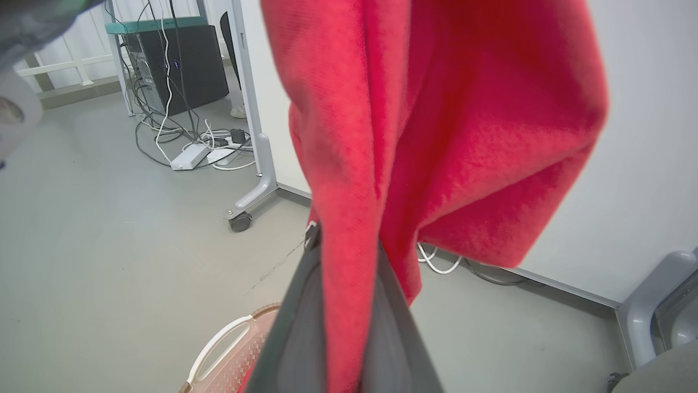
**Question:** how far away is the basket near (262, 312) from the camera in this shot
[cm] Leave out the unit.
**Answer:** 42.6

**Question:** Which lies at a shorter distance from the camera: the floor near (108, 261) or the surface at (134, 124)?
**Answer:** floor near (108, 261)

**Question:** Estimate how far from the lens the caster near (239, 221) is. [cm] Leave out the unit.
**Answer:** 77.0

**Question:** Checking: how far is the surface at (244, 50) from my camera right now, in cm? Leave out the unit.
**Answer:** 65.7

**Question:** Let me know the depth of the surface at (200, 264). [cm] Leave out the unit.
**Answer:** 68.9

**Question:** Is the surface at (142, 33) nearer the camera than the surface at (547, 370) is? Write 1 for yes and 0 for no.
**Answer:** 0

**Question:** Estimate the true distance between the floor near (108, 261) and the caster near (239, 221). [cm] Leave out the unit.
**Answer:** 35.0

**Question:** From the camera's point of view, which is nearer: the surface at (157, 115) or the surface at (201, 271)?
**Answer:** surface at (201, 271)

